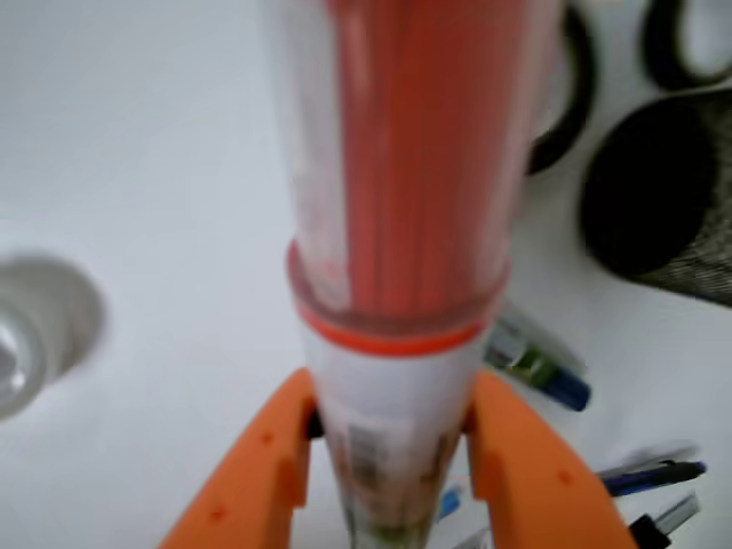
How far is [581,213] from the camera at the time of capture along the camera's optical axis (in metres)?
0.173

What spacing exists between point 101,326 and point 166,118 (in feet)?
0.251

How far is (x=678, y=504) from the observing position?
259 millimetres

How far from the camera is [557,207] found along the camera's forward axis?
0.170m

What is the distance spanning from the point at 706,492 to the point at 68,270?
390 mm

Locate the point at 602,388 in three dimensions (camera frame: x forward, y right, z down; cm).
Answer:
(21.1, 12.0, 5.8)

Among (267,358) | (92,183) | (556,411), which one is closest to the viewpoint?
(92,183)

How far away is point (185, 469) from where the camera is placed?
6.45 inches

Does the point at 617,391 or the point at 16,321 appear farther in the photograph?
the point at 617,391

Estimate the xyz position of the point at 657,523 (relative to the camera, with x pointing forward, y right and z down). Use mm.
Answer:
(253, 182, 159)

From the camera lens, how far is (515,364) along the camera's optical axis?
166 millimetres

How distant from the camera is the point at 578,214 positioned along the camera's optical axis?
17.3 centimetres

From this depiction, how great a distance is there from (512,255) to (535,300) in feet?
0.089

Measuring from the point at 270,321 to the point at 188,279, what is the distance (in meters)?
0.034

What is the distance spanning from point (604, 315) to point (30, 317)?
0.787 feet

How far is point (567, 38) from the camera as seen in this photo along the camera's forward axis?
0.471 feet

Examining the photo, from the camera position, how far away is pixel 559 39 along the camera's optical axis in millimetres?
143

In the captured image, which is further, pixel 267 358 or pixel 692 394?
pixel 692 394

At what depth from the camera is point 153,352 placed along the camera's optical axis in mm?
147

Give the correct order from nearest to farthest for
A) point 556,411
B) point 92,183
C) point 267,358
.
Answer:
point 92,183, point 267,358, point 556,411

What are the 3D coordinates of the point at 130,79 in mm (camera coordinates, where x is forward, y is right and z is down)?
(124, -79, -64)

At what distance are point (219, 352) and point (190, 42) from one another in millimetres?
108

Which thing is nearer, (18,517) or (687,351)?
(18,517)
